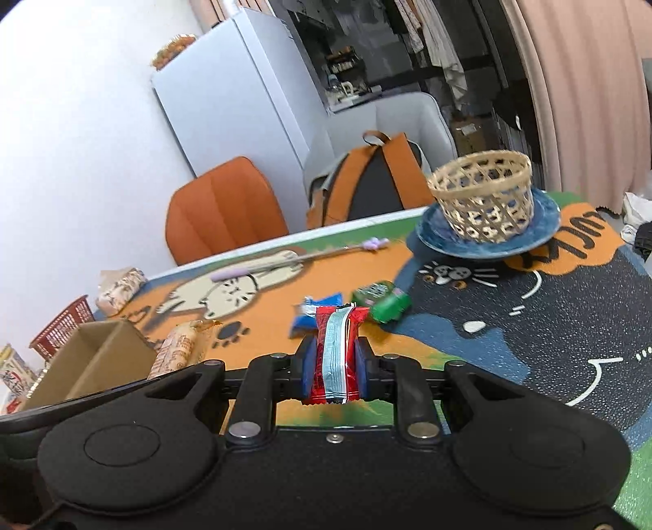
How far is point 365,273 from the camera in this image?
0.350 m

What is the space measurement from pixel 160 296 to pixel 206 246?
1.928ft

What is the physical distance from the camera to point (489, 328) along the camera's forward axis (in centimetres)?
21.5

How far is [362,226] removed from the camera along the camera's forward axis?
18.08 inches

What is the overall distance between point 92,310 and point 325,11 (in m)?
3.002

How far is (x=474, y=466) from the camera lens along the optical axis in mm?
43

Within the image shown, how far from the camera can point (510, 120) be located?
1249 millimetres

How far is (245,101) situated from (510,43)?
2219 millimetres

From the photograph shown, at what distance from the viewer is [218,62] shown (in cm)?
89.0

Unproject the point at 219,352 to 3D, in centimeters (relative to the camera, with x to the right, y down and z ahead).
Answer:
(-13.2, 9.7, 32.5)

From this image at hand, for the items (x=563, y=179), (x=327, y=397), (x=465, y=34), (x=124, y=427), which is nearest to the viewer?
(x=124, y=427)

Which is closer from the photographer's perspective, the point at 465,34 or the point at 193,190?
the point at 193,190

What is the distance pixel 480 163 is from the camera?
320 mm

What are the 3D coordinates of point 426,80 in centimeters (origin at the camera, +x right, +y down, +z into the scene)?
(91.9, -187.2, 251.6)

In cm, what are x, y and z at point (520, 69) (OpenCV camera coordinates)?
(149.1, -159.7, 171.3)

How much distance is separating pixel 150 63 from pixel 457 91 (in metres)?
2.174

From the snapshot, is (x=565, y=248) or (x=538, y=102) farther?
(x=538, y=102)

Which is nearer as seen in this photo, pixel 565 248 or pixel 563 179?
pixel 565 248

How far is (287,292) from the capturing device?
38.0 centimetres

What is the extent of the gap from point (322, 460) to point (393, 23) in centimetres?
265.7

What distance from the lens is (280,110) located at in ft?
3.204

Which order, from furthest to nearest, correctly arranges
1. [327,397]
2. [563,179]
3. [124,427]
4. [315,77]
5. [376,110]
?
[315,77] > [563,179] > [376,110] > [327,397] > [124,427]

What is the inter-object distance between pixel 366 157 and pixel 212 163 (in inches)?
28.81
